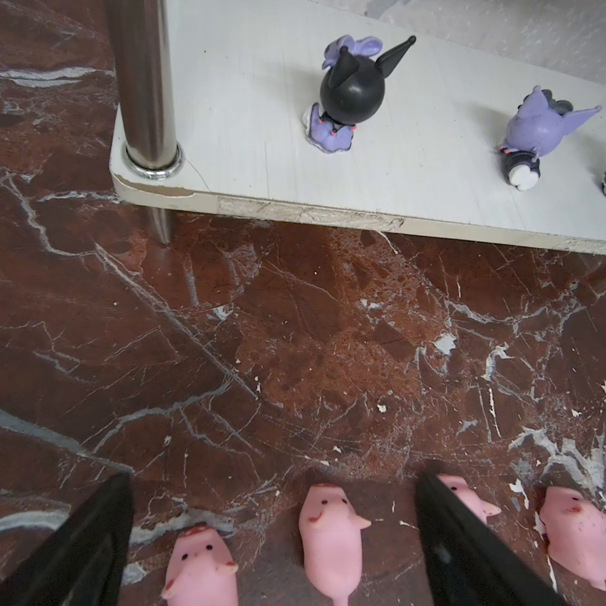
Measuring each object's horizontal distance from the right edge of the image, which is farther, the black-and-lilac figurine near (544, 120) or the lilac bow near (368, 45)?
the lilac bow
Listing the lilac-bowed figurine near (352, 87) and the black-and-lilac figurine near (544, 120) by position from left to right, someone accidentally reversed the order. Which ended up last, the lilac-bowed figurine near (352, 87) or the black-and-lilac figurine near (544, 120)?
the lilac-bowed figurine
